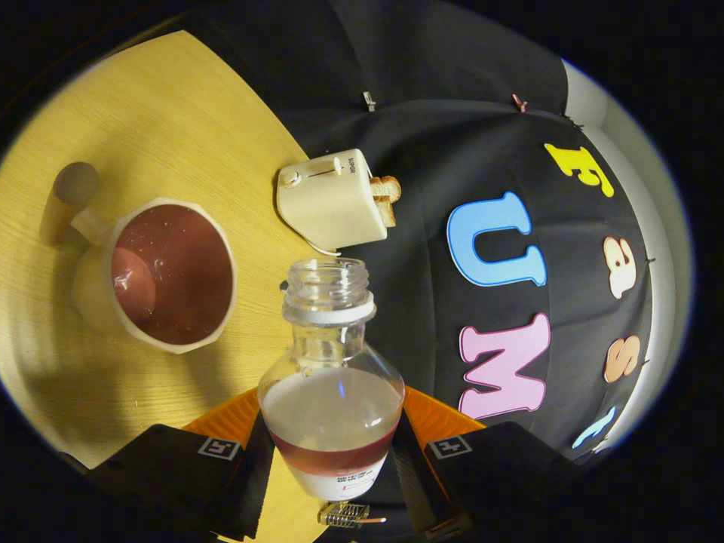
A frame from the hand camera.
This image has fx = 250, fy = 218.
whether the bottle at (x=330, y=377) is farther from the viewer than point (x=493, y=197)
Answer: Nope
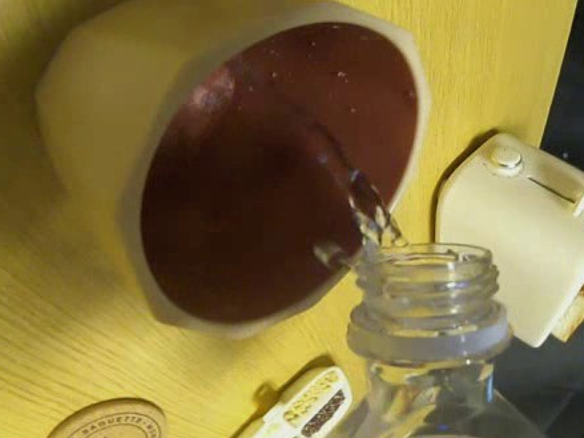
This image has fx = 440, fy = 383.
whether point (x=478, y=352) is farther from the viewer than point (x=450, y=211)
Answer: Nope
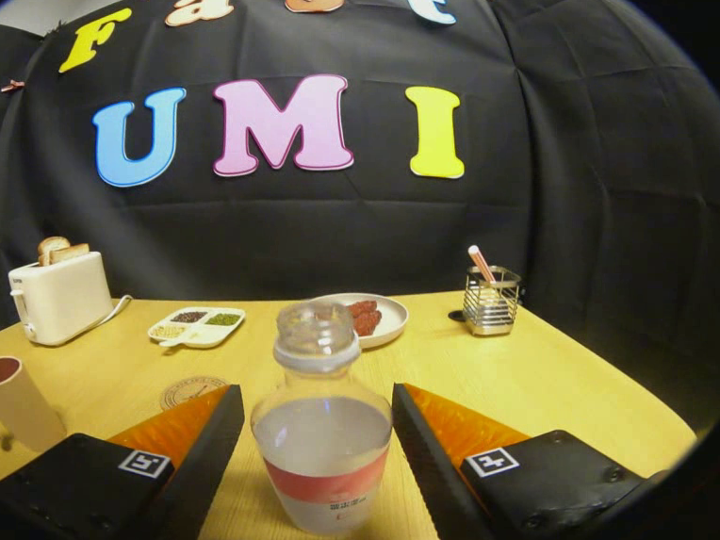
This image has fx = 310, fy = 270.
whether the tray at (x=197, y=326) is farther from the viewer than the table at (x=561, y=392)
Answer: Yep
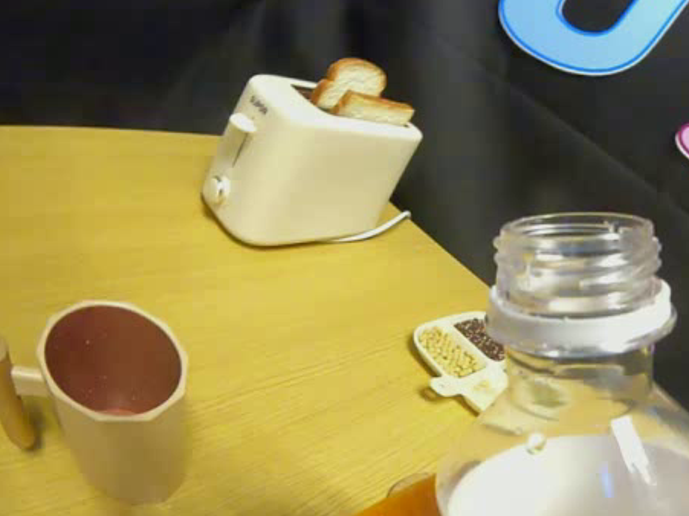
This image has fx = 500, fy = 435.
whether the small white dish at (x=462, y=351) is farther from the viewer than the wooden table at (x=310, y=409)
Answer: Yep
